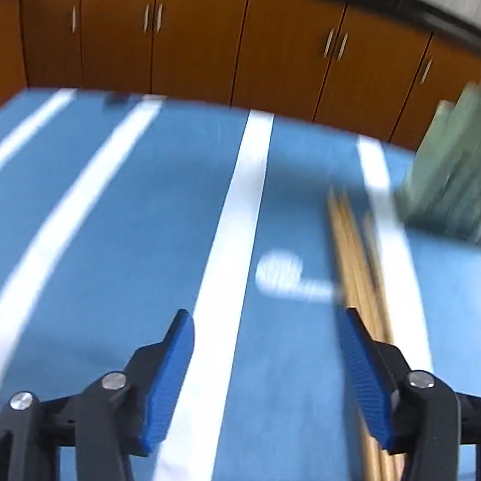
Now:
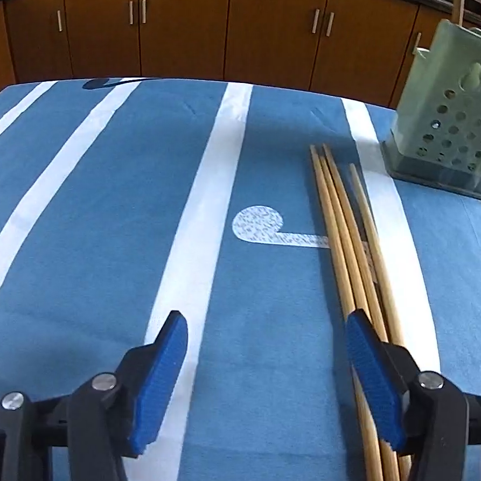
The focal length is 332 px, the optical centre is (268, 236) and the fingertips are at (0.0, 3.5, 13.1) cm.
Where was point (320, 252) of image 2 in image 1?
[335, 300]
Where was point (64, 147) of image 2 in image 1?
[87, 171]
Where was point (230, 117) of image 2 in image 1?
[252, 154]
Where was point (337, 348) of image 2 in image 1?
[347, 392]
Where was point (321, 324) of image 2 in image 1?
[334, 370]
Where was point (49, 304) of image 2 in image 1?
[78, 339]
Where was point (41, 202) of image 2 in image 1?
[64, 229]
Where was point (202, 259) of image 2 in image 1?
[227, 303]
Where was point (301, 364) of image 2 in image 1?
[315, 405]
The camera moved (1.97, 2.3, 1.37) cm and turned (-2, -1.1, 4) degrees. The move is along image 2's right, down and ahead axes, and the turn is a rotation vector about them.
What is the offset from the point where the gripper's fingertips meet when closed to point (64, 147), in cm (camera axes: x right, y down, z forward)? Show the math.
Match in image 1: (87, 171)
Lens distortion: too large to triangulate
Depth by eye ~ 24.8 cm
Right of the camera ~ -18.3 cm
Down from the camera ~ -8.0 cm
From the fingertips = (right, down, depth) - fingertips = (-18.3, -8.0, 24.8) - (0.0, 3.5, 13.1) = (-18.3, -11.5, 11.7) cm
Between the fingers? no
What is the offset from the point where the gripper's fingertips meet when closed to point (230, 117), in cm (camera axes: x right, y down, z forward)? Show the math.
Match in image 1: (252, 154)
Lens distortion: too large to triangulate
Depth by eye ~ 30.2 cm
Right of the camera ~ -3.6 cm
Down from the camera ~ -11.4 cm
From the fingertips = (right, down, depth) - fingertips = (-3.6, -11.4, 30.2) - (0.0, 3.5, 13.1) = (-3.6, -14.9, 17.1) cm
Between the fingers? no
